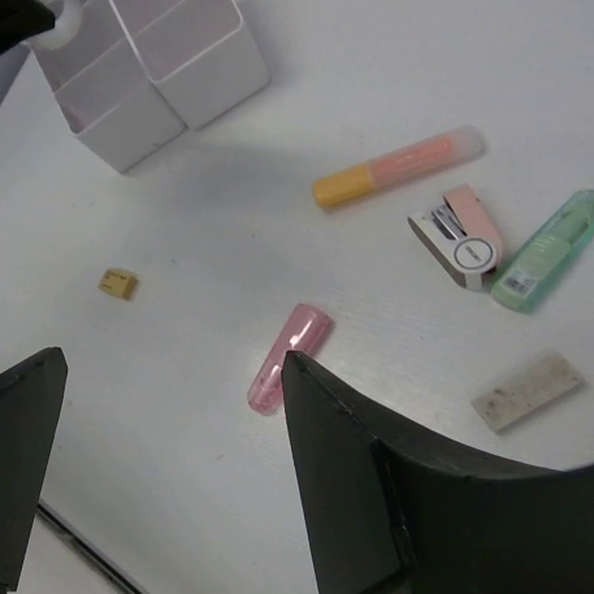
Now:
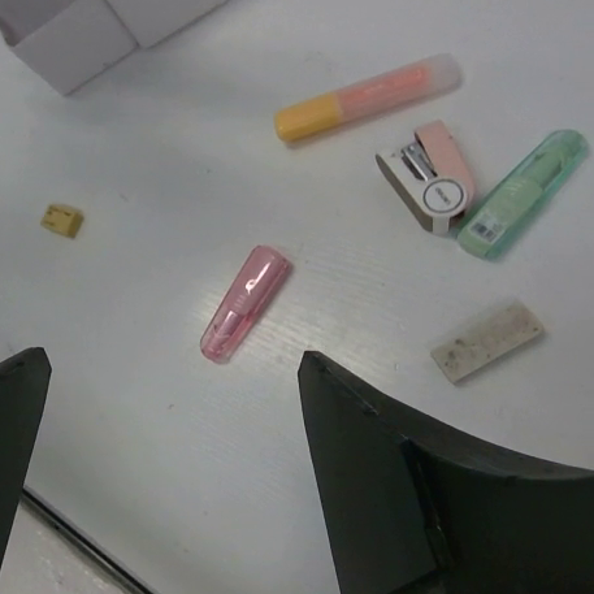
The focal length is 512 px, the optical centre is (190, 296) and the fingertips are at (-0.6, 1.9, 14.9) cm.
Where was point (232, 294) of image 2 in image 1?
[276, 349]
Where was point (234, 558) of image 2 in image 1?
out of view
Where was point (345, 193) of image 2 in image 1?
[380, 253]
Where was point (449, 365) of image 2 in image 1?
[490, 415]
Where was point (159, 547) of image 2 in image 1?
out of view
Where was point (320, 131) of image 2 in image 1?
[355, 198]
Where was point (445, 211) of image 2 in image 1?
[476, 267]
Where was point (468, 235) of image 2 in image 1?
[501, 290]
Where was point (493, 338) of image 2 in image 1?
[532, 388]
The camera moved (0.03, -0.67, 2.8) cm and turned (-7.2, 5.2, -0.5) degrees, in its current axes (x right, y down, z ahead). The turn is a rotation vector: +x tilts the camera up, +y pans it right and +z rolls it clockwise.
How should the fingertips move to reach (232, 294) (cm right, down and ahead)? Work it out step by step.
In image 1: (276, 349)
Lens distortion: small
Corrected for the turn = (276, 349) rotated by (7.2, -5.2, 0.5) degrees = (228, 285)
Parallax in y = 285 − 294 = -9 px, too small to triangulate
Depth ≈ 34.5 cm
Right of the camera = (x − centre x) × depth / focal length = (232 − 190) × 34.5 / 512 = 2.8 cm
Down from the camera = (y − centre y) × depth / focal length = (294 − 296) × 34.5 / 512 = -0.1 cm
From the fingertips = (right, down, depth) − fingertips = (2.8, -0.1, 34.5) − (-0.6, 1.9, 14.9) = (3.4, -2.0, 19.6) cm
Would the fingertips close on that exact spot? no
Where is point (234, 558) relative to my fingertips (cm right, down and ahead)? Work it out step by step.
In image 1: out of view, so can't triangulate
Depth ≈ 31.2 cm
Right of the camera = (x − centre x) × depth / focal length = (234 − 190) × 31.2 / 512 = 2.7 cm
Down from the camera = (y − centre y) × depth / focal length = (558 − 296) × 31.2 / 512 = 16.0 cm
From the fingertips = (right, down, depth) − fingertips = (2.7, 16.0, 31.2) − (-0.6, 1.9, 14.9) = (3.3, 14.1, 16.3) cm
Would the fingertips close on that exact spot? no
